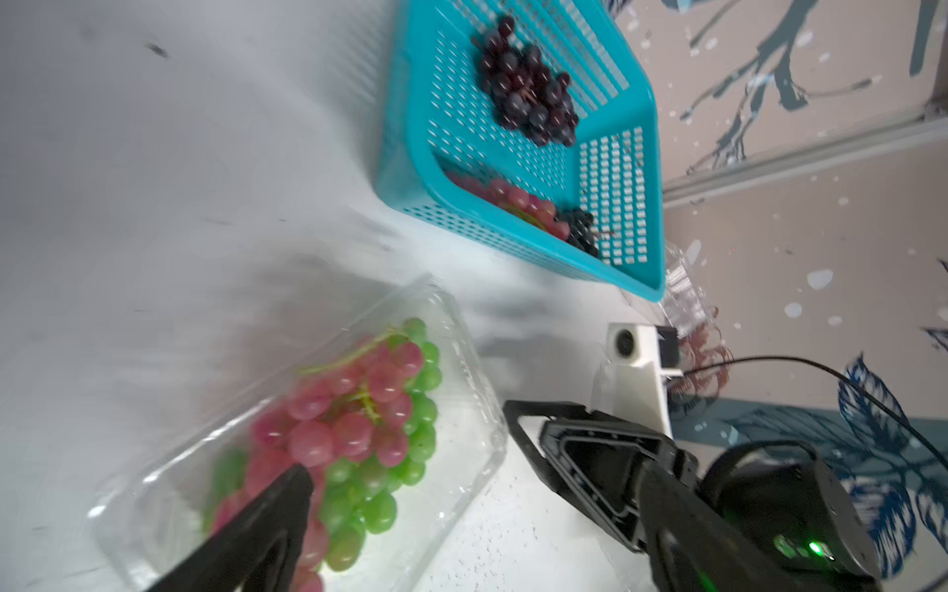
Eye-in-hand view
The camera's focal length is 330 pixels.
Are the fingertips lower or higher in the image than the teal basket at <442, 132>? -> The fingertips are lower in the image.
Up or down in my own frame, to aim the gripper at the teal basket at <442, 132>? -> Move the gripper up.
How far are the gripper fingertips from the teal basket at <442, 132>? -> 28.0 centimetres, roughly.
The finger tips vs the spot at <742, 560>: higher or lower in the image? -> The finger tips are higher in the image.
